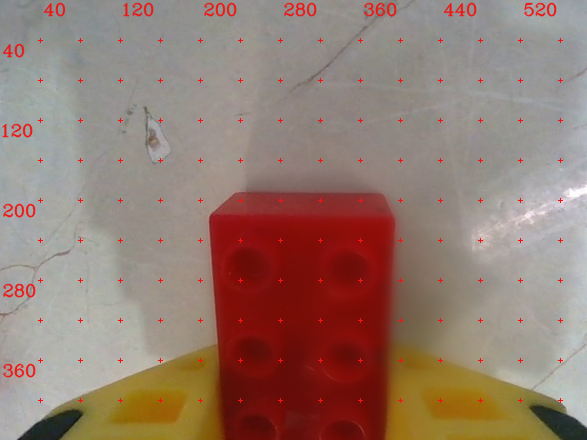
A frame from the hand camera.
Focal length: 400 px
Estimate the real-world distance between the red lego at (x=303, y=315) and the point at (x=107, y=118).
That's roughly 6.0cm.
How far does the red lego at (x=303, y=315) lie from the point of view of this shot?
7.2cm or so.
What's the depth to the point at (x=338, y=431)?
It's about 7.6cm away.
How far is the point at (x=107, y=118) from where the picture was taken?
I'd estimate 8.8cm.
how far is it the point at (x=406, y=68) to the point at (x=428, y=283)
Around 4.5cm, point to point.
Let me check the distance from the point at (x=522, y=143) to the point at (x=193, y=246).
Estimated: 7.2cm.
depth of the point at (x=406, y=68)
I'd say 7.6cm.
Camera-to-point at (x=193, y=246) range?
I'd say 9.3cm.
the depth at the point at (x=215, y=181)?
The point at (x=215, y=181) sits about 8.8cm away.
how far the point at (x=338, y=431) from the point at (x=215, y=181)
Straight line: 5.6cm.
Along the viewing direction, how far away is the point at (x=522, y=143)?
7.6cm or so.
